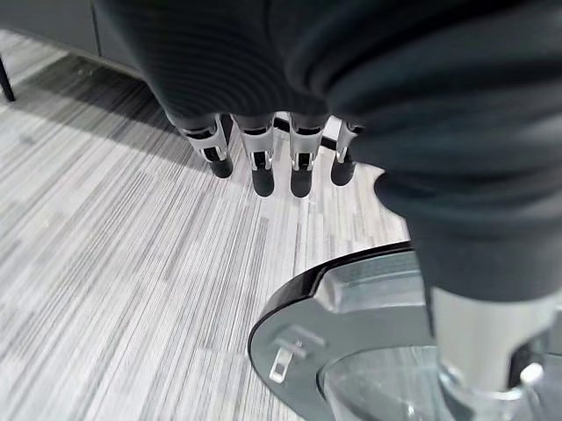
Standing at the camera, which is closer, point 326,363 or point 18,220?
point 326,363

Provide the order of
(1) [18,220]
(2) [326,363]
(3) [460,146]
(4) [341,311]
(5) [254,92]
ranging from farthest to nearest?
(1) [18,220], (2) [326,363], (4) [341,311], (5) [254,92], (3) [460,146]

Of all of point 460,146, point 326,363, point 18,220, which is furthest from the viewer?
point 18,220

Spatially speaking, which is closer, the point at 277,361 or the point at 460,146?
the point at 460,146

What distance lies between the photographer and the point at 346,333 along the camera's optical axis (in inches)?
7.88

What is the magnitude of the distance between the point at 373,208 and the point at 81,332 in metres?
0.943

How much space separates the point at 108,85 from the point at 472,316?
1.157 meters

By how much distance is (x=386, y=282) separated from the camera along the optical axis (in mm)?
169

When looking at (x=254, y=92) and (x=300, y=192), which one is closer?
(x=254, y=92)

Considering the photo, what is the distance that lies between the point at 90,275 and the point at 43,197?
0.230 m

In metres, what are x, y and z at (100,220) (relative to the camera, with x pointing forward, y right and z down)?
(0.635, -0.430, -0.015)

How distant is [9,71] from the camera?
2.597 ft

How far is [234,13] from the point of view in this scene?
5.3cm

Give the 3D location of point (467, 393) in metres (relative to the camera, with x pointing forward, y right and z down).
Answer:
(0.082, 0.054, 0.050)

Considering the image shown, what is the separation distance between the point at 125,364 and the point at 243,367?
21.8 centimetres

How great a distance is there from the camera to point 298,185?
0.195 metres

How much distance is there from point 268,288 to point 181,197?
0.348 meters

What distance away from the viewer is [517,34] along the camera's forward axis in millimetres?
37

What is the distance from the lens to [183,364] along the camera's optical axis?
528 millimetres

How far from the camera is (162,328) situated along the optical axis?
551 millimetres

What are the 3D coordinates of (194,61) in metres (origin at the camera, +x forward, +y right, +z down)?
(0.067, -0.022, -0.040)

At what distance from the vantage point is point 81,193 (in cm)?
65.6

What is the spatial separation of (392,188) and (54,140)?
3.048ft
